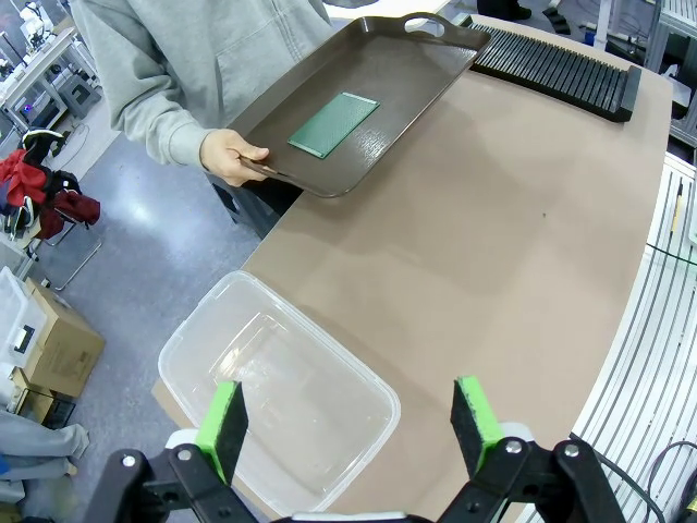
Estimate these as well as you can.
Input: Would you say point (x=453, y=41) is behind point (x=100, y=150), depth-wise, from the camera's view? Answer yes or no.
Output: No
Input: What's the depth to point (x=149, y=283)? In cm, please. Digits only.
Output: 185.4
Input: Compute the depth of point (x=350, y=83) in camera coordinates. In cm, please. Digits only.
Output: 61.5
Input: Of point (x=404, y=299) and point (x=71, y=107), which is a longer way from the camera?
Output: point (x=71, y=107)
Input: distance camera point (x=208, y=481)
In cm, please. Digits only.
Output: 8.2
Input: how far is point (x=71, y=107) from point (x=208, y=481) in real life
In cm, please. Digits only.
Output: 423.4
